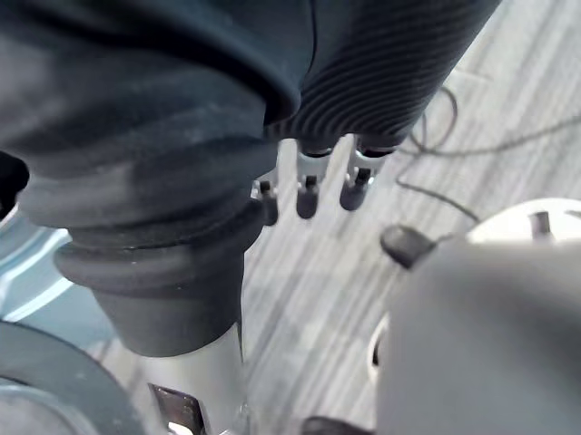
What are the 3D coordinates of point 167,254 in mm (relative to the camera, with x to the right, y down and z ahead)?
(-24, 5, 57)

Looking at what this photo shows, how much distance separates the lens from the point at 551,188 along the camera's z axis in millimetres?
513

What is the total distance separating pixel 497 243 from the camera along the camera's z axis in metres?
0.113

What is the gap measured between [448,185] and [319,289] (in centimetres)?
33.9

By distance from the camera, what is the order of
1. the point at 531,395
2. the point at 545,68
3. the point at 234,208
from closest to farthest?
1. the point at 234,208
2. the point at 531,395
3. the point at 545,68

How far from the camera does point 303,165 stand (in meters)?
0.151

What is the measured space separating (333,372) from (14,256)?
580 mm

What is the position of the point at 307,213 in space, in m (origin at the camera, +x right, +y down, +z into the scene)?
(0.017, -0.011, 0.197)

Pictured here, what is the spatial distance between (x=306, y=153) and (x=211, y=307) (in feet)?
0.303

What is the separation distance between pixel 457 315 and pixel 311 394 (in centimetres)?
58.8

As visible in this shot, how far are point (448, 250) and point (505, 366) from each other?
116 mm

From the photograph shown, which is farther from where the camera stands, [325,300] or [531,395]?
[325,300]

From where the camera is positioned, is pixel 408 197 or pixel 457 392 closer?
pixel 457 392

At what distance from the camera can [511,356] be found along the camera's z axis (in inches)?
2.94

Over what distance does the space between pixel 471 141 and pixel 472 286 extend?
1.906ft

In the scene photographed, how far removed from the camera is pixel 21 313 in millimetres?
399

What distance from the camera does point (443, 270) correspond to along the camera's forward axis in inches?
4.61

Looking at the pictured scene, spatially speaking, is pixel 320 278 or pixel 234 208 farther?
pixel 320 278

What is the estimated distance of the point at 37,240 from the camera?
0.386 m

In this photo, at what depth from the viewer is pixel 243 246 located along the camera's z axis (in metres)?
0.067

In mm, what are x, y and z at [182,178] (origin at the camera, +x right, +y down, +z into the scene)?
(-19, -9, 50)

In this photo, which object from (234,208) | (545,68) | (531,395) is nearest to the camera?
(234,208)

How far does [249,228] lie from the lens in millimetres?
67
